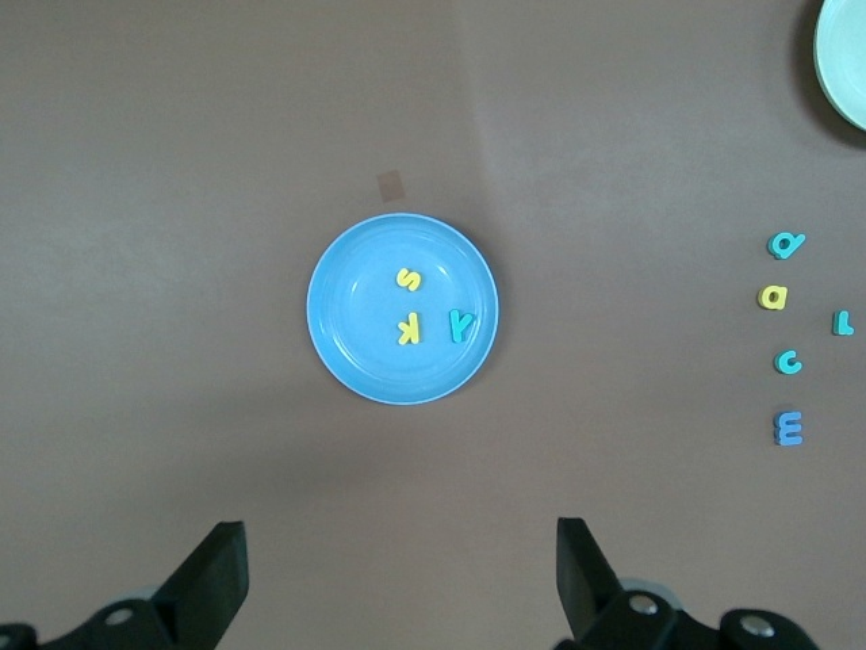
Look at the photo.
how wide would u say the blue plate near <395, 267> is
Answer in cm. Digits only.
19.8

